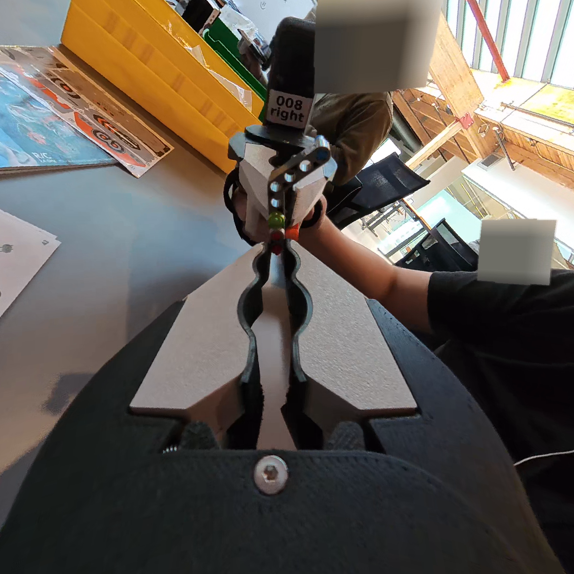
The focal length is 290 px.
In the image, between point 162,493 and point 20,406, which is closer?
point 162,493

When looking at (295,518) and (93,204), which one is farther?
(93,204)

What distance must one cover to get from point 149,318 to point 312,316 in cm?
16.7

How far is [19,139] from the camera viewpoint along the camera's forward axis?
214 mm

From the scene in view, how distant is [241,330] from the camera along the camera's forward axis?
8.5cm

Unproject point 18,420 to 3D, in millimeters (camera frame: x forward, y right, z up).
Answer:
(134, -123, -60)

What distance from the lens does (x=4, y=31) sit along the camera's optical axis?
0.282m

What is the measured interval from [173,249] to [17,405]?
17.0 centimetres

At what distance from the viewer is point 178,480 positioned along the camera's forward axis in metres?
0.051

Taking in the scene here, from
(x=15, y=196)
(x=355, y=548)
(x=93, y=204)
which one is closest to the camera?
(x=355, y=548)

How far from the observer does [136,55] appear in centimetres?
35.9

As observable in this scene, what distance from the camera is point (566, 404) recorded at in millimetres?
315

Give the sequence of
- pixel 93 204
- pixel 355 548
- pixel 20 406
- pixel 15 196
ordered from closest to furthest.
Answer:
pixel 355 548 < pixel 20 406 < pixel 15 196 < pixel 93 204

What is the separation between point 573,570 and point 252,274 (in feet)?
1.200

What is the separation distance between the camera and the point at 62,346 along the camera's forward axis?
0.164 meters

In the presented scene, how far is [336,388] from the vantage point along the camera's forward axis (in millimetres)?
70

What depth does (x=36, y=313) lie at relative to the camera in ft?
0.534

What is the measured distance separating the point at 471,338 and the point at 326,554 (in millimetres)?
437

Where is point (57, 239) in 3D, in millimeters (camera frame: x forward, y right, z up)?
(197, -159, 34)

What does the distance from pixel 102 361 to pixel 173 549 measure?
0.529 feet

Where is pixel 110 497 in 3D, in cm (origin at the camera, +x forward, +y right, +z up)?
(4.9, -2.9, -3.4)

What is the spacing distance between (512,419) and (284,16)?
3850mm

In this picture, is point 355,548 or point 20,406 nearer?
point 355,548
